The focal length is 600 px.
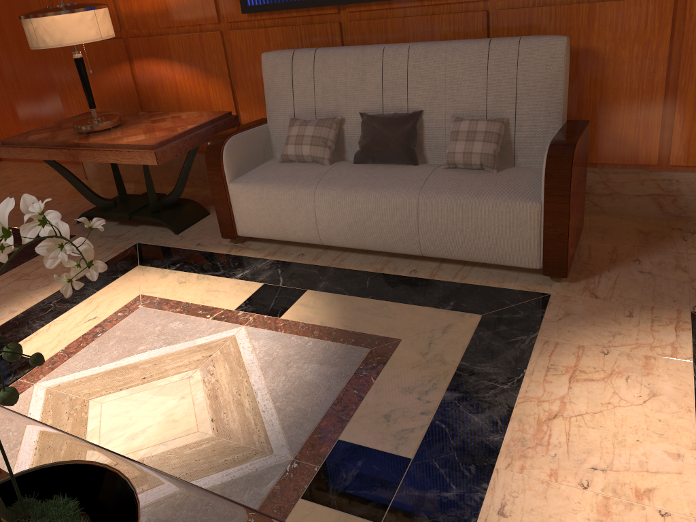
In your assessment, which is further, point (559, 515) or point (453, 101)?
point (453, 101)

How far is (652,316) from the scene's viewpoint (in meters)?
2.26

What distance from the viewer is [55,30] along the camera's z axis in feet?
10.2

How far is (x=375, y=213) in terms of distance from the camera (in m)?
2.77

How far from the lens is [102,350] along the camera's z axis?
8.14ft

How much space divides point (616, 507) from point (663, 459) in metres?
0.23

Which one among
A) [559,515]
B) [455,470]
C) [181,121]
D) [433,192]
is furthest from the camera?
[181,121]

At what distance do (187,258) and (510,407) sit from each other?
76.2 inches

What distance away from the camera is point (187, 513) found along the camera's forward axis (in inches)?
41.5

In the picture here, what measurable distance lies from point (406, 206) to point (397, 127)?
46 cm

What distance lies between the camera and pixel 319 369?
7.20 feet

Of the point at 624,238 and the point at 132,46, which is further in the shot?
the point at 132,46

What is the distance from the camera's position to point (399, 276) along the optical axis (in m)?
2.75

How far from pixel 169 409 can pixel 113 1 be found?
2.90 metres

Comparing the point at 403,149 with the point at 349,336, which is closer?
the point at 349,336

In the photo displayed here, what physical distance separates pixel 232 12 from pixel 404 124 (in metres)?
1.35

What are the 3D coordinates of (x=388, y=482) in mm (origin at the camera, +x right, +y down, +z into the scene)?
(113, 689, 1686)

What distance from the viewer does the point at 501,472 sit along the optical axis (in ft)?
5.50

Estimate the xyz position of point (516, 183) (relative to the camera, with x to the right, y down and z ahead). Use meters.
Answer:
(0.72, -0.23, 2.59)

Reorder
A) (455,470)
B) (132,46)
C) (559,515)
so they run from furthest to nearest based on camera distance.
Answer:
(132,46) → (455,470) → (559,515)

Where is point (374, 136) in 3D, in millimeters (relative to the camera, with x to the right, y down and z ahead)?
(129, -497, 2972)

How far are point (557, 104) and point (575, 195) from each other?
462 millimetres

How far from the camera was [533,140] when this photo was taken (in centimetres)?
273
